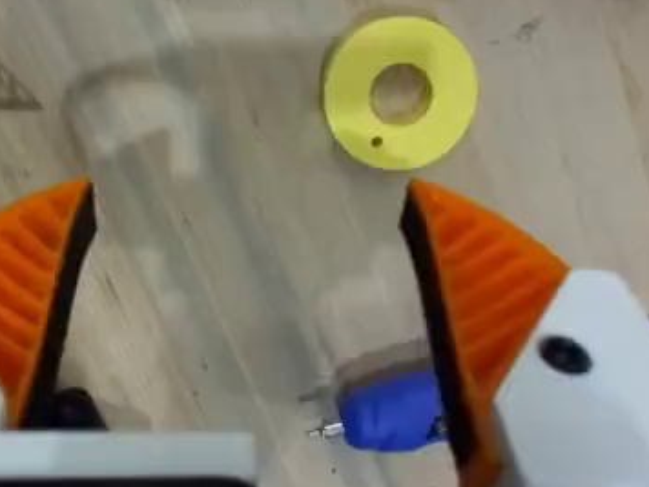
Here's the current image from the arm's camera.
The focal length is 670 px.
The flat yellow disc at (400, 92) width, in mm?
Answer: 89 mm
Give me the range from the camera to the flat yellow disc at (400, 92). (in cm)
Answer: 39.7 cm
